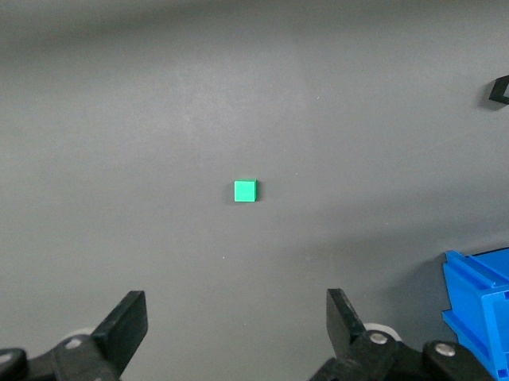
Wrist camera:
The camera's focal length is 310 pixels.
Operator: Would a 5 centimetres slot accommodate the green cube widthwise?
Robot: yes
